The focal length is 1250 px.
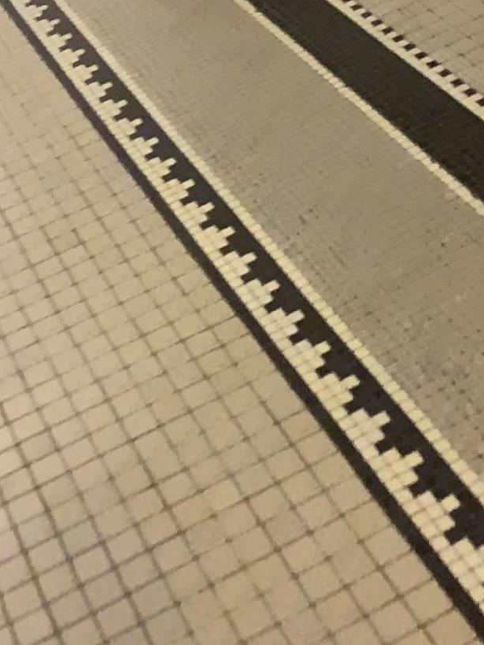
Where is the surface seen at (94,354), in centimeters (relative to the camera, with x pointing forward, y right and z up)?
(182, -21, -4)

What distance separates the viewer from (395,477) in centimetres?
154

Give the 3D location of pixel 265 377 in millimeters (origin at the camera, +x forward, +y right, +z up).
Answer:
(1712, 32, -74)

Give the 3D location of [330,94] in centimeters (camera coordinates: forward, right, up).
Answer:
(219, 16, 40)

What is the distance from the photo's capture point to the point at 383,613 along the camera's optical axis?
1406 millimetres

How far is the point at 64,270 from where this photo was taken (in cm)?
197

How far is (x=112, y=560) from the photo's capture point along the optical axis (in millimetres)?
1533

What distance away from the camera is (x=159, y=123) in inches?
87.1

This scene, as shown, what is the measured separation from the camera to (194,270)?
74.9 inches

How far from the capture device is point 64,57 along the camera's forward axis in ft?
8.08

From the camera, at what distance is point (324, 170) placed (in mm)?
2023

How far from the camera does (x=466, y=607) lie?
1.39m
